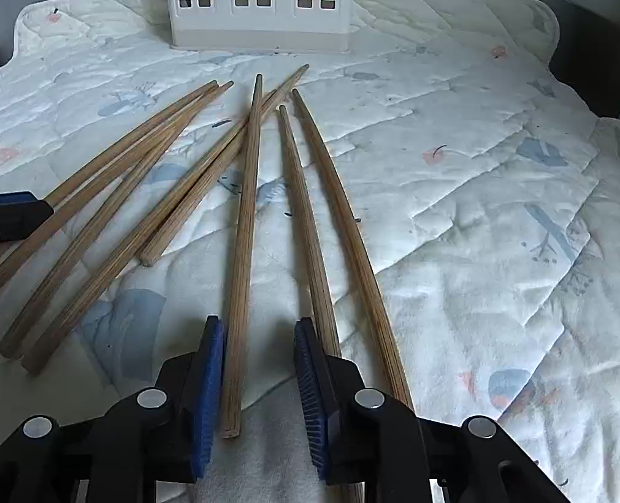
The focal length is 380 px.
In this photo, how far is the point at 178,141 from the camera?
0.692 ft

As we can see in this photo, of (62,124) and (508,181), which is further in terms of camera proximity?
(62,124)

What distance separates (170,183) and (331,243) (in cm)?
8.9

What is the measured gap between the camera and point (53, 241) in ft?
0.491

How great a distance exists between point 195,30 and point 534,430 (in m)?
0.414

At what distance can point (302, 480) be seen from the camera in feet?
0.310

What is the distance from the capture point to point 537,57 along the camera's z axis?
1.309 ft

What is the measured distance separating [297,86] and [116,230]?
7.23 inches

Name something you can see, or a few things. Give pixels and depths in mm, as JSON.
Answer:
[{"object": "soft quilt", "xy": [502, 184], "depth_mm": 199}]

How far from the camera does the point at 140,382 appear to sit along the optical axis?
0.111 m

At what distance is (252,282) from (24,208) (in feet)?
0.382

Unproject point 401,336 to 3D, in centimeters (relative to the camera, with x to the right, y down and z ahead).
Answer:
(3.4, 3.0, 13.1)

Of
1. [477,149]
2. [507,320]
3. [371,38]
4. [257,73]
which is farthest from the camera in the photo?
[371,38]

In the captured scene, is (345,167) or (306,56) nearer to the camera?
(345,167)

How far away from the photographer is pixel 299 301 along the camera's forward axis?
5.45 inches

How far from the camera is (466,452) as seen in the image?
0.065m

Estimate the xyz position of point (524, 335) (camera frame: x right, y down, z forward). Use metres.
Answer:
(0.088, 0.034, 0.133)

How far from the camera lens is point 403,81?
0.976ft
